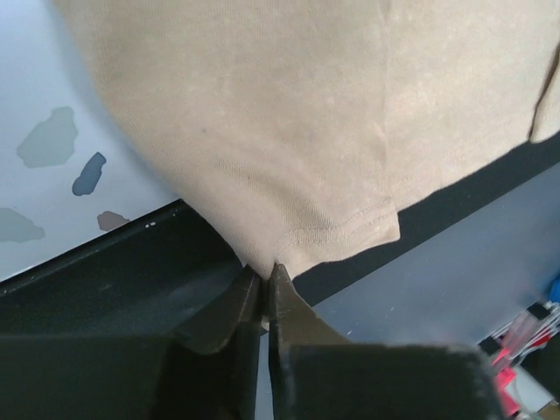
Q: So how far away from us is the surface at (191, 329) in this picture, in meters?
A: 0.077 m
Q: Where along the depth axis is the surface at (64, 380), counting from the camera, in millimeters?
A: 31 mm
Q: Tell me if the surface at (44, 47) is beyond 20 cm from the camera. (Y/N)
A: N
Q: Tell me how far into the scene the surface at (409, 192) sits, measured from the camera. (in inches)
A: 7.1 in
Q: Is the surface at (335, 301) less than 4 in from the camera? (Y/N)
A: N
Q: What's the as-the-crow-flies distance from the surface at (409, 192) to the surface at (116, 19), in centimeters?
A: 14.8 cm
